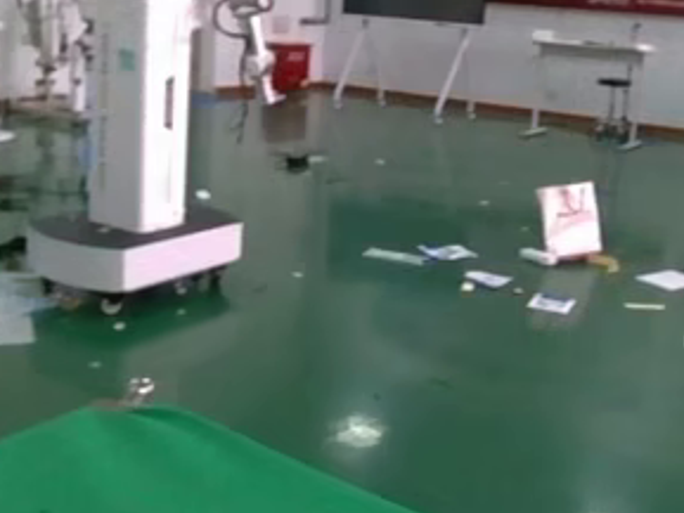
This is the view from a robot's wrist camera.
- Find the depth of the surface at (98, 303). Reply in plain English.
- The estimated depth of the surface at (98, 303) from the camera is 3236 millimetres.
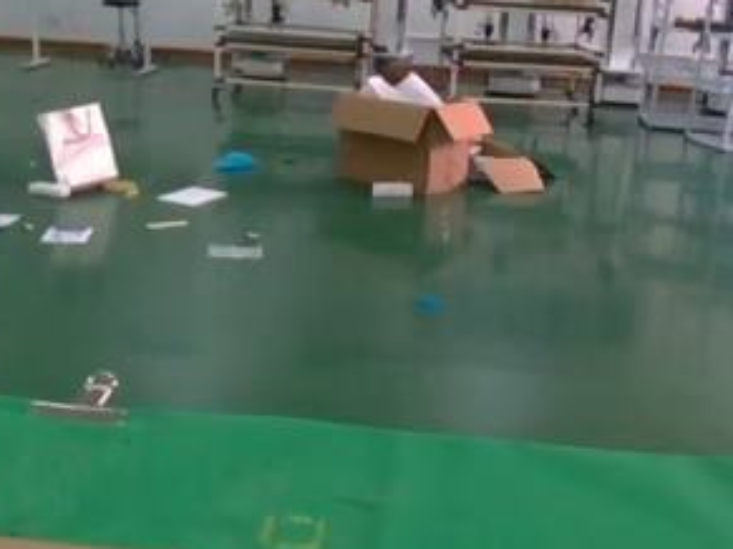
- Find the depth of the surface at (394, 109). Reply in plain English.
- The estimated depth of the surface at (394, 109) from the camera is 4290 millimetres.
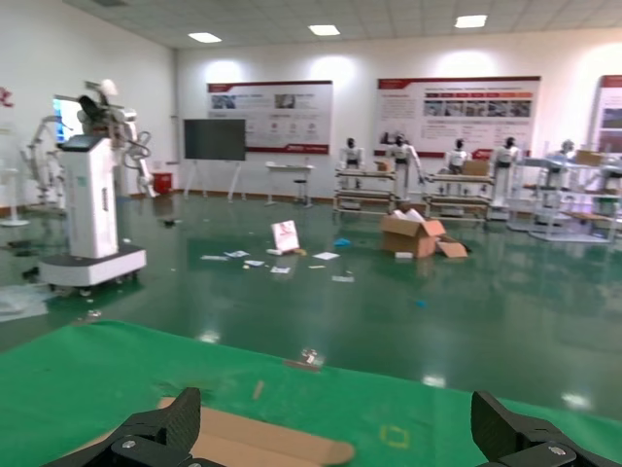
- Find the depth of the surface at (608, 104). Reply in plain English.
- The estimated depth of the surface at (608, 104) from the camera is 6173 millimetres.
